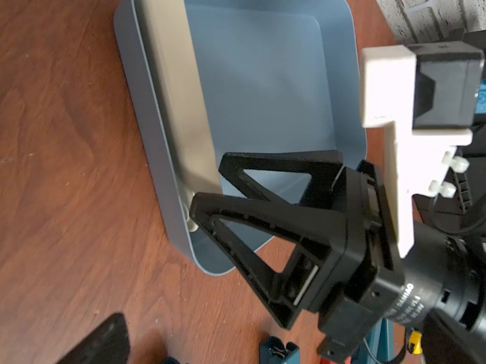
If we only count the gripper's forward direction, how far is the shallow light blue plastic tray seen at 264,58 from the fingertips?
24.3 cm
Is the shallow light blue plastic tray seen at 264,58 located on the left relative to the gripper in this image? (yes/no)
Yes
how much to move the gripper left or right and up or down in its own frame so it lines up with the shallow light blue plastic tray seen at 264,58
Left 1.5 cm, up 2.7 cm
